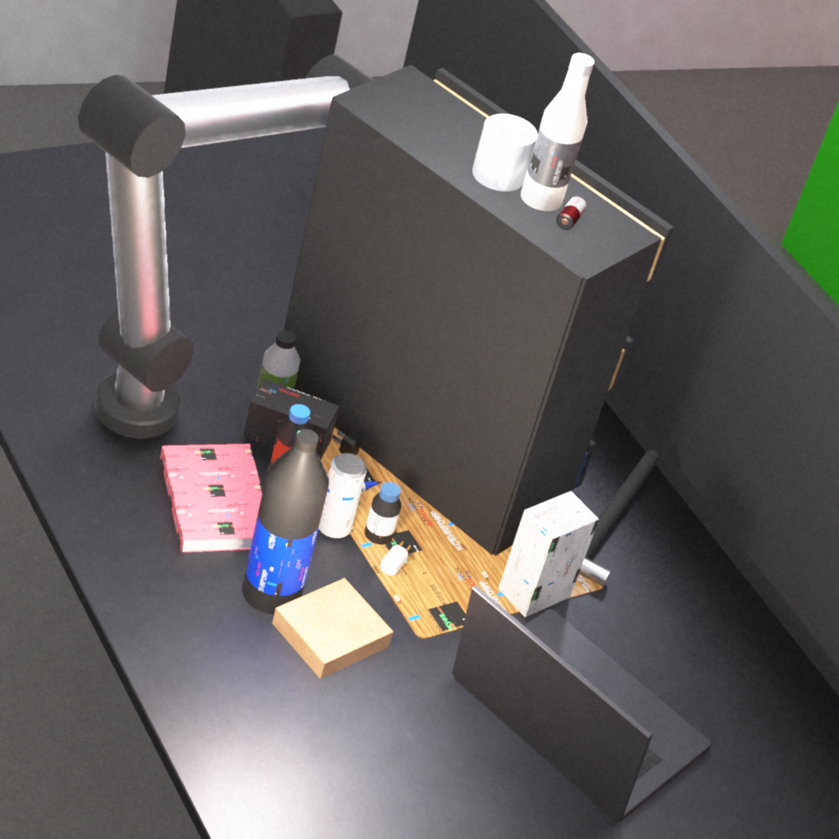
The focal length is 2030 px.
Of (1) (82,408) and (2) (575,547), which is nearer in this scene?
(2) (575,547)

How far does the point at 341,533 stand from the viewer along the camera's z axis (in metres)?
3.048

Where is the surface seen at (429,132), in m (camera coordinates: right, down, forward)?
(0.014, -0.413, 2.931)

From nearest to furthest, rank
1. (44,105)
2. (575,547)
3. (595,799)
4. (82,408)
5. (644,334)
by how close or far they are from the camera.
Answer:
(595,799) → (575,547) → (82,408) → (644,334) → (44,105)

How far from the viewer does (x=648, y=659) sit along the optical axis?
300.9 centimetres

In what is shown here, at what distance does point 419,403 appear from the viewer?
10.099ft

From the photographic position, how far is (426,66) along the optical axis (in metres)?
3.859

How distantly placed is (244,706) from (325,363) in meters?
0.639

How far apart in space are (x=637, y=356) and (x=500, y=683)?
2.668 ft

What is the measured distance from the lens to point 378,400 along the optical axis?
314.1cm

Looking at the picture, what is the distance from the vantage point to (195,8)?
503.9cm

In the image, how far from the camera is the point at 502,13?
359.4cm

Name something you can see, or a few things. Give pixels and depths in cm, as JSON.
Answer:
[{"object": "mug", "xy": [504, 152], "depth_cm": 281.7}, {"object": "box", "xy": [278, 409], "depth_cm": 313.3}]

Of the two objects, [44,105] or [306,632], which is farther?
[44,105]

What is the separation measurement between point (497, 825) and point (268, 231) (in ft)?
4.227

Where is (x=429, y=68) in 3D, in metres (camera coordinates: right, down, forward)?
(0.018, -0.666, 3.852)

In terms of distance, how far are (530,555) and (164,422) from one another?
61.3 centimetres

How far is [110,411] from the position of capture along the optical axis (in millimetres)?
3116
